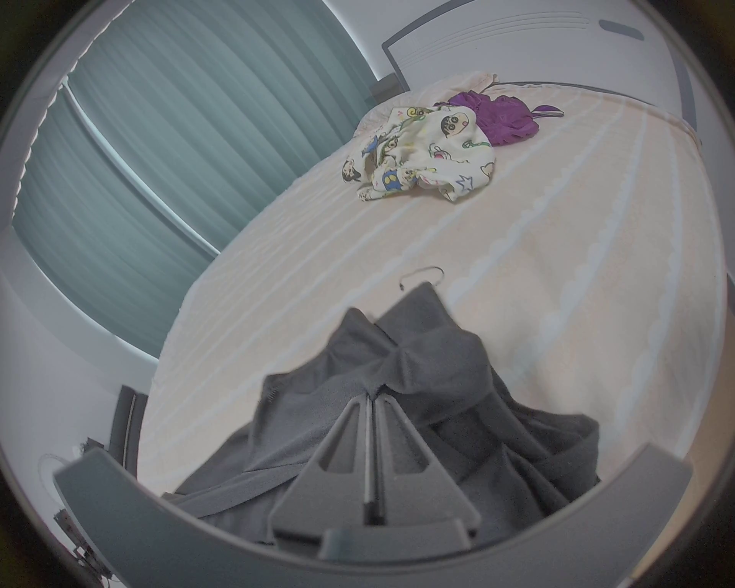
In this image, the depth of point (494, 224) is roughly 17.8 cm.
From where the picture was taken, point (455, 214) is about 21.3 cm away.
From the viewpoint of this photo, point (491, 149) is 21.7 cm away.
The depth of point (191, 226) is 114.2 cm.
From the camera's viewpoint, the closer of point (378, 225) and point (548, 301) is point (548, 301).
The z-distance from the camera to point (404, 193) is 29.7 cm.
The segment joining point (491, 149) and point (494, 224) has a length of 15.1 cm.
